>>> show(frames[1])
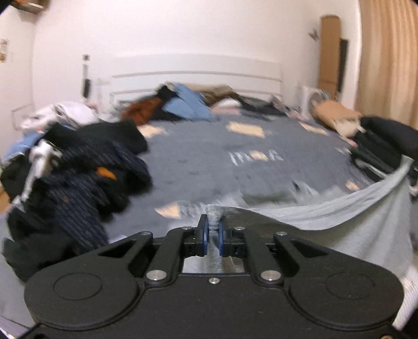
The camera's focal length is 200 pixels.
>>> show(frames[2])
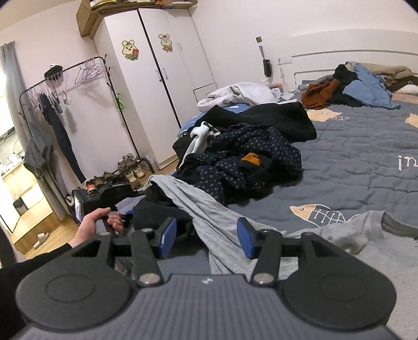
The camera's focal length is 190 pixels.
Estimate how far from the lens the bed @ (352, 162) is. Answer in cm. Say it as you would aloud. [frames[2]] Forty centimetres.
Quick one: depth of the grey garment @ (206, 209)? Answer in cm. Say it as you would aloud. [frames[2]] Thirty-three centimetres.
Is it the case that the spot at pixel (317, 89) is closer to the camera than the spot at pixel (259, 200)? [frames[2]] No.
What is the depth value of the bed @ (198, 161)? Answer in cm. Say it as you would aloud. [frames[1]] Sixty-three centimetres.
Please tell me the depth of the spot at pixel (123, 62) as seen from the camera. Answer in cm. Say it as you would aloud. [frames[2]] One hundred fifty-six centimetres.
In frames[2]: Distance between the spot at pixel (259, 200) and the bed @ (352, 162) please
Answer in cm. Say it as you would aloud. Twenty-eight centimetres.
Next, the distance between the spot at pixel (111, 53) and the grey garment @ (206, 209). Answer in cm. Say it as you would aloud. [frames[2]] Two hundred centimetres.
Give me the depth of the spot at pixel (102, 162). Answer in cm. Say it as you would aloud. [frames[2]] One hundred ninety-eight centimetres.
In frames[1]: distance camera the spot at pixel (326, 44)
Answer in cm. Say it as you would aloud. One hundred sixty-three centimetres.
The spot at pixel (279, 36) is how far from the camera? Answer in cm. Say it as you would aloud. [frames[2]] One hundred forty-five centimetres.
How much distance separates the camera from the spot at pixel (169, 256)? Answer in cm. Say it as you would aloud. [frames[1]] Seven centimetres.
